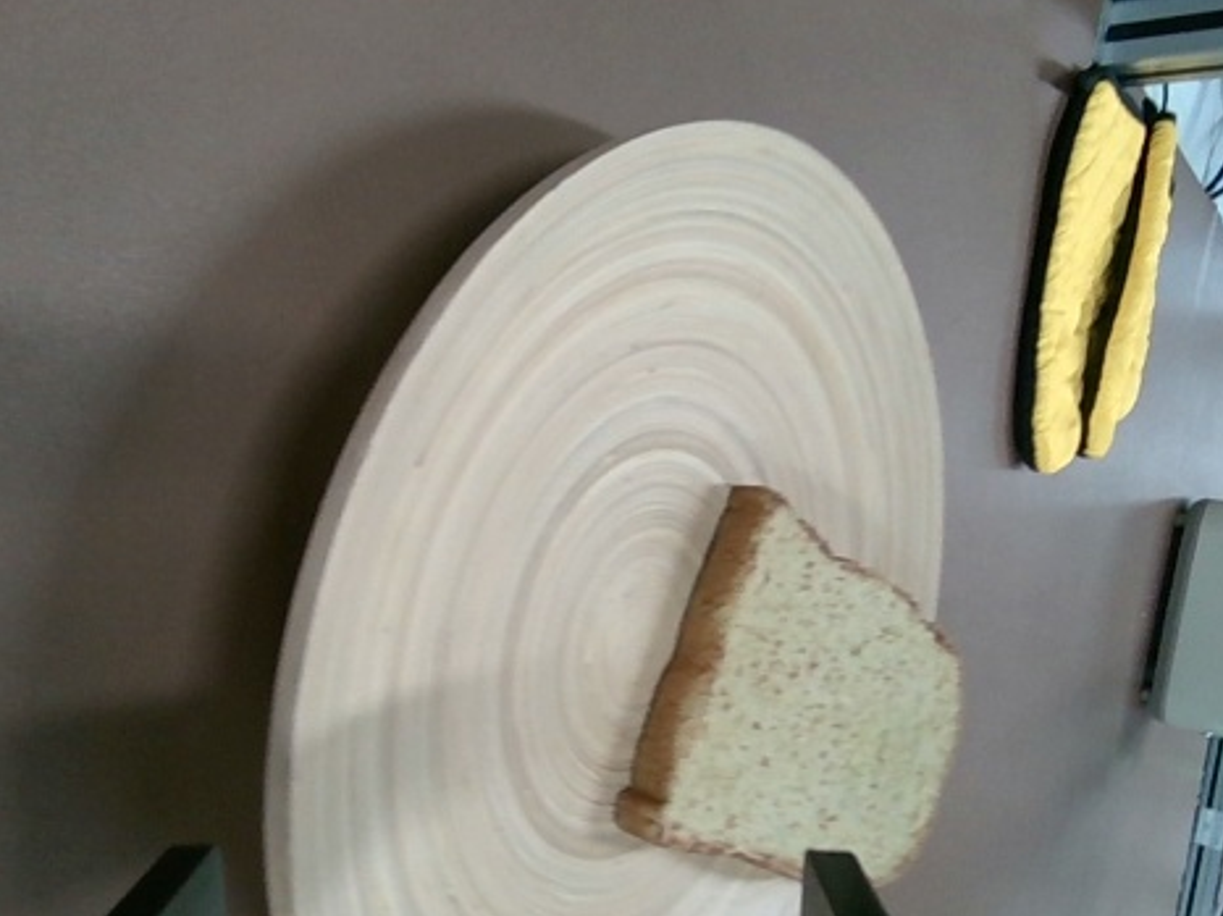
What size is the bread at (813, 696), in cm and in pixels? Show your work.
Actual size ≈ 10.7 cm
Endpoints: (756, 861), (858, 569)
Size in pixels = √((858 - 756)² + (861 - 569)²) = 309 px
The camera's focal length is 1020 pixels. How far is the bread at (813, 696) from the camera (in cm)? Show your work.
Depth = focal length × actual size / size in pixels = 1020 × 10.7 / 309 = 35.3 cm
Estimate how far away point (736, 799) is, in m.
0.330
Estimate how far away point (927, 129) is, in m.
0.457
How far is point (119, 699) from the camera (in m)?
0.206
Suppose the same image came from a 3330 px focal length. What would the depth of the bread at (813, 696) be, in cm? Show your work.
Depth = focal length × actual size / size in pixels = 3330 × 10.7 / 309 = 115.3 cm
